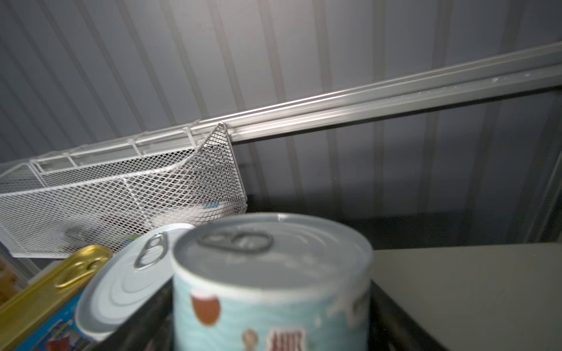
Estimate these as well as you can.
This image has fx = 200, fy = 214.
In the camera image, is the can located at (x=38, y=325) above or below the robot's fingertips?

below

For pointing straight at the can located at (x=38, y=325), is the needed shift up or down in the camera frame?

down

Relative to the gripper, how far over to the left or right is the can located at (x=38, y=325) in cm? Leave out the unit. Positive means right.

-15.3

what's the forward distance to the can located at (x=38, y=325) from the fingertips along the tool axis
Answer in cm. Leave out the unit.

1.3

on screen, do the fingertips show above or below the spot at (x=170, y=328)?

above

